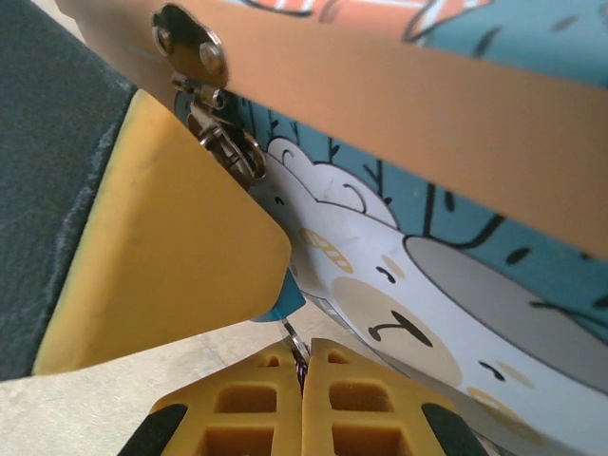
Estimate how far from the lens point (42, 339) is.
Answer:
roughly 0.042 m
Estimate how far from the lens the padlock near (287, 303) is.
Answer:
roughly 0.077 m
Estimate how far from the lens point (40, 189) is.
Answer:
roughly 0.042 m
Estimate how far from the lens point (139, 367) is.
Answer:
roughly 0.156 m
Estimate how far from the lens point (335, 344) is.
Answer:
roughly 0.089 m
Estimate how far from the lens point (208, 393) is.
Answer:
roughly 0.067 m
